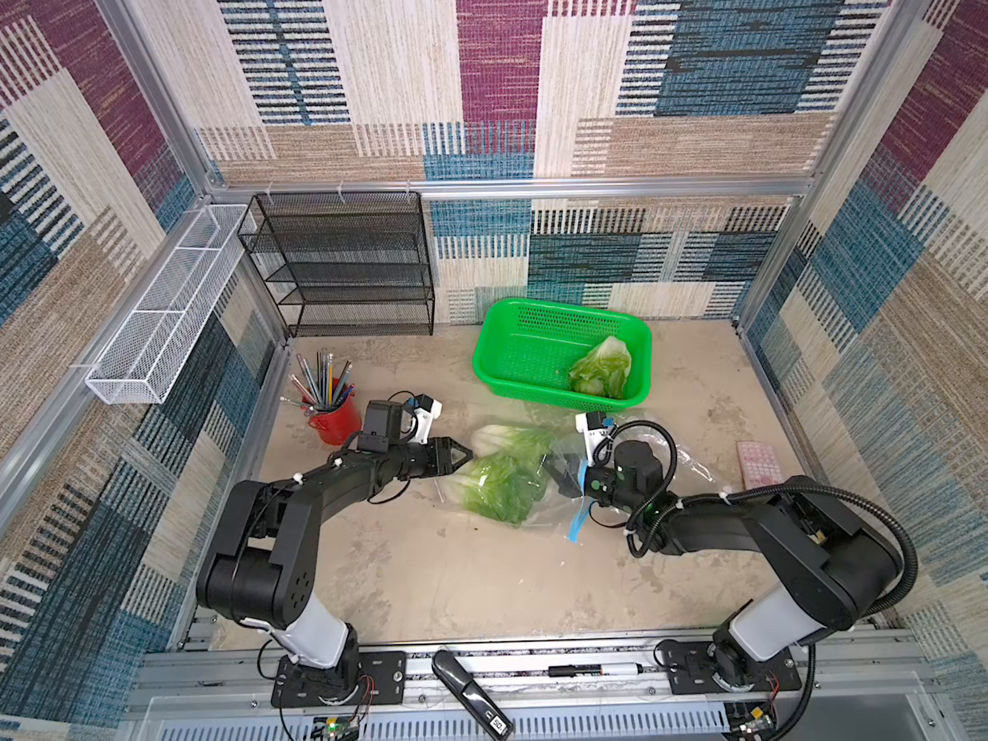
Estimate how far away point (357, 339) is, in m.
1.208
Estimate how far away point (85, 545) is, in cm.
67.0
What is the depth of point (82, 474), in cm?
66.5
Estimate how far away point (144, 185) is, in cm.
79.1
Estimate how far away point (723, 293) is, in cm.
120.2
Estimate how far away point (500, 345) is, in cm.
115.2
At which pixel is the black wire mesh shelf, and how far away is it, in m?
(334, 263), 1.108 m
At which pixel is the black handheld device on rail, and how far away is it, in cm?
(445, 662), 70.7 cm
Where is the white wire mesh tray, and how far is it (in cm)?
(146, 357), 72.1 cm
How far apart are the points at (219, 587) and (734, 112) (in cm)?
104.7
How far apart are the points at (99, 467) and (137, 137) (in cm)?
52.2
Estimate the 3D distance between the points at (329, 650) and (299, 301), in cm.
80.3
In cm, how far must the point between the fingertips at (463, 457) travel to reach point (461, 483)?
6.6
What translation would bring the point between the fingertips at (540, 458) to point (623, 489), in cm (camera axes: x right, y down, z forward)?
11.3, 2.2, -14.5
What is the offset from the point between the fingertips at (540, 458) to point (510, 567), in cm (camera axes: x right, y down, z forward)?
-5.4, 18.5, -3.4
